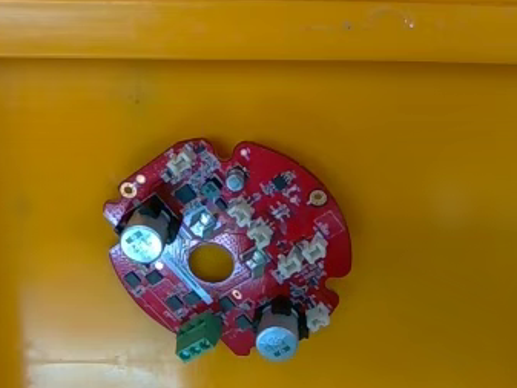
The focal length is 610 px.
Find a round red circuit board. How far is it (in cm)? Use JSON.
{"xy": [229, 246], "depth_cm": 22.6}
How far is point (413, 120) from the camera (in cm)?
22.4
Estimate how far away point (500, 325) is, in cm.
25.3
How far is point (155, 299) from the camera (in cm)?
24.0
